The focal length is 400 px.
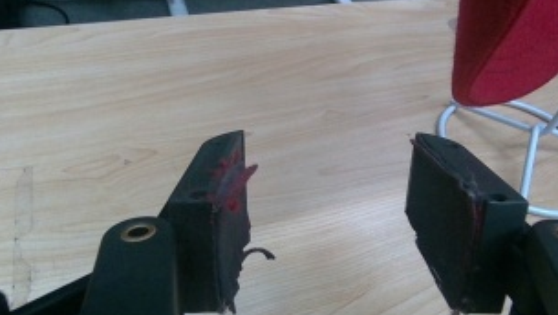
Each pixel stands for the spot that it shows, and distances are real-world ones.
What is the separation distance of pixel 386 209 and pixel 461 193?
7.99 inches

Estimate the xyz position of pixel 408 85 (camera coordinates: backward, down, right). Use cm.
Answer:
(-38.0, -7.0, 12.6)

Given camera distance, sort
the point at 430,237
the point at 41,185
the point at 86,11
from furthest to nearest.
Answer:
the point at 86,11 → the point at 41,185 → the point at 430,237

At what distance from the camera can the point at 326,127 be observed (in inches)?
12.87

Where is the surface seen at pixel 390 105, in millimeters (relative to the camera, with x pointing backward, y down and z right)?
(-354, -47, 101)

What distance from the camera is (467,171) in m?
0.08

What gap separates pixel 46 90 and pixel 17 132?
0.05m

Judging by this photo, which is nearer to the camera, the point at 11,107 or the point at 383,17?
the point at 11,107

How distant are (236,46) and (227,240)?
1.122 ft

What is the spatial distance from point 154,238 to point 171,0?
1.71 metres

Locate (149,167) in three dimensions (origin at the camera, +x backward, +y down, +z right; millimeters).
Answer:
(-281, 7, -90)

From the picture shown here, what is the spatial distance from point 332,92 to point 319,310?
203mm

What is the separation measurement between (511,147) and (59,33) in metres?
0.43

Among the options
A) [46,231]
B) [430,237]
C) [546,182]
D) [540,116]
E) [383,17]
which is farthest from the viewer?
[383,17]

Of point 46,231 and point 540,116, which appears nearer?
point 46,231

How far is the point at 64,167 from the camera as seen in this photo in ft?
0.90

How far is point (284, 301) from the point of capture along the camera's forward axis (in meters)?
0.22

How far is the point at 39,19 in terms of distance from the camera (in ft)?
4.95

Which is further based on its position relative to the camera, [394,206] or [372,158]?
[372,158]

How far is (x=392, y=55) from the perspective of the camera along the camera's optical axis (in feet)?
1.36

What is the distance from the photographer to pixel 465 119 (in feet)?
1.15

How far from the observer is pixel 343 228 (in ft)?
0.85

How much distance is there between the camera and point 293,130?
0.32 m
